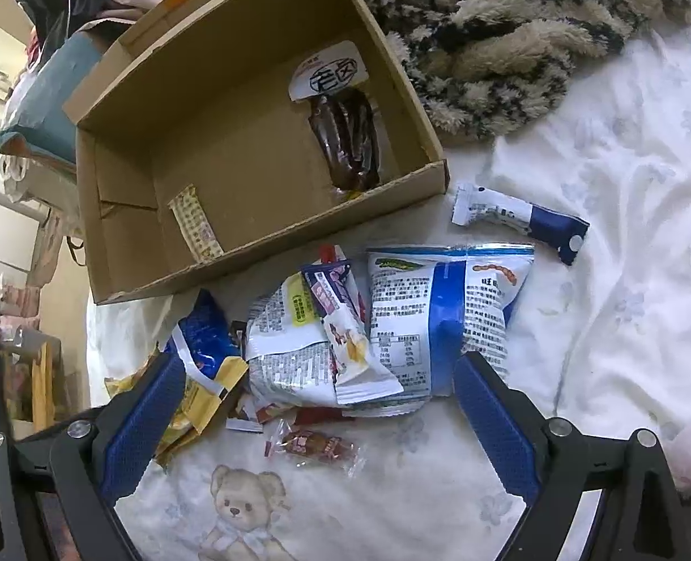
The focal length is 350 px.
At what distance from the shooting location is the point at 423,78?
8.88 inches

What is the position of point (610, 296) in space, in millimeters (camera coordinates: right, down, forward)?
(154, 12, 159)

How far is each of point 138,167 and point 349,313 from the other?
0.977ft

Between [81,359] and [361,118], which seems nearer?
[361,118]

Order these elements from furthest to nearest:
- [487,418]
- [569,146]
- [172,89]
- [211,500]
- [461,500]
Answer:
[172,89], [211,500], [569,146], [461,500], [487,418]

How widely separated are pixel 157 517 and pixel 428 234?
0.353 metres

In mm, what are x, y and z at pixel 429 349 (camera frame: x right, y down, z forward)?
(41, 34, 165)

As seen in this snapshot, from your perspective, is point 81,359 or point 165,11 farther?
point 81,359

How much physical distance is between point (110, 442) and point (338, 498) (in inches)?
7.11

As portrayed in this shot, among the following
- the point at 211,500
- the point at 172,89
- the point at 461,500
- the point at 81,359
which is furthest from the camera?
the point at 81,359

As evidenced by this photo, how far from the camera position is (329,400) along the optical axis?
0.167 metres

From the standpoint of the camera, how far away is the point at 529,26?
168mm

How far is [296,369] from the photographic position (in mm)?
187

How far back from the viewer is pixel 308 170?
274 millimetres

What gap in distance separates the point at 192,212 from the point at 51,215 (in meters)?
2.671

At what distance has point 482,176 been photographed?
22.0cm

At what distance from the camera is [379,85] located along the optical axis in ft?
0.818

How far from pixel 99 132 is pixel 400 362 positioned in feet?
1.122

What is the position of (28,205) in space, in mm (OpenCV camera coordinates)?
(-2446, -548, 1822)

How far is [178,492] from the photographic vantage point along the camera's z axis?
0.244 metres

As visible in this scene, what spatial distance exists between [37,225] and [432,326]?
3070 millimetres

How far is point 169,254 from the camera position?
1.069 feet

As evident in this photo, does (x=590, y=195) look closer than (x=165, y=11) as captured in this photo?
Yes
